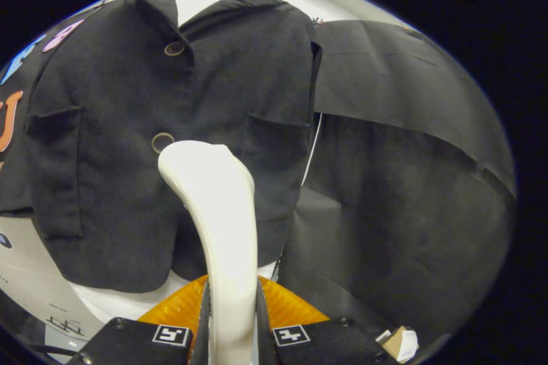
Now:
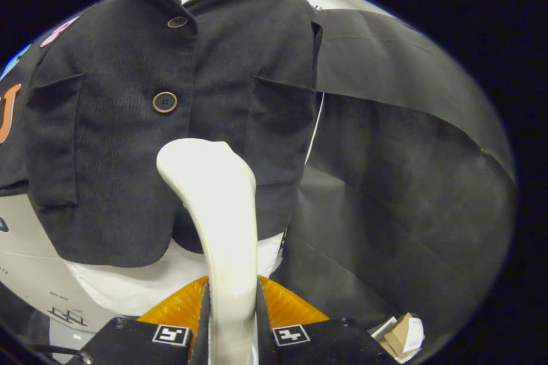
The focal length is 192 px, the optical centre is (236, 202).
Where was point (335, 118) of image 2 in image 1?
[332, 139]
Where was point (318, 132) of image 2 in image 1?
[315, 153]
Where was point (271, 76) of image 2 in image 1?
[266, 112]
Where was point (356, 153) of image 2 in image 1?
[352, 174]
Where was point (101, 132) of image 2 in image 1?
[102, 171]
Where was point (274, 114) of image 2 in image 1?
[268, 151]
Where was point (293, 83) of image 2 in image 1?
[287, 119]
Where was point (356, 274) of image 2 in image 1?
[351, 292]
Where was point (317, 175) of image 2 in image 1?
[314, 196]
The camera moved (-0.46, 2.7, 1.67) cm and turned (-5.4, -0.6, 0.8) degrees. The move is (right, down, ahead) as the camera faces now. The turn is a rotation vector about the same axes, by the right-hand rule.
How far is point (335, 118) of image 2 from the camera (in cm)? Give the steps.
Match in image 1: (332, 139)
Lens distortion: too large to triangulate
Estimated depth ≈ 66.9 cm
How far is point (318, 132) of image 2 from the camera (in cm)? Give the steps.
Match in image 1: (315, 153)
Lens distortion: too large to triangulate
Estimated depth ≈ 76.7 cm
